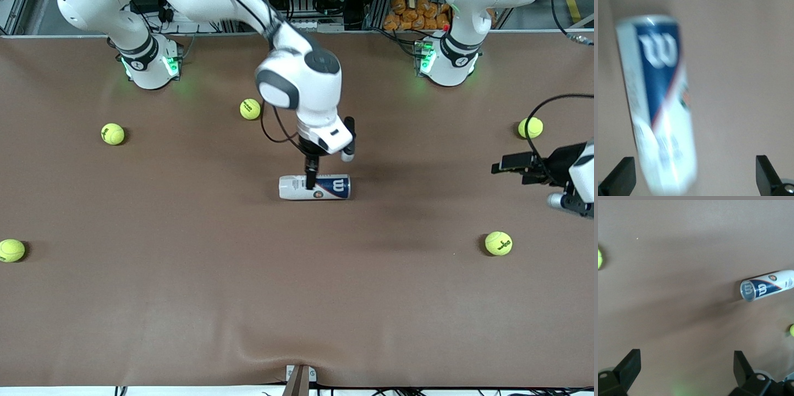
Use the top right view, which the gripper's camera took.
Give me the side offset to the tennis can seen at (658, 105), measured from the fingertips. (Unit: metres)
left 0.049 metres
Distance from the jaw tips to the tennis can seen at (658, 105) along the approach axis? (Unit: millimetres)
82 millimetres
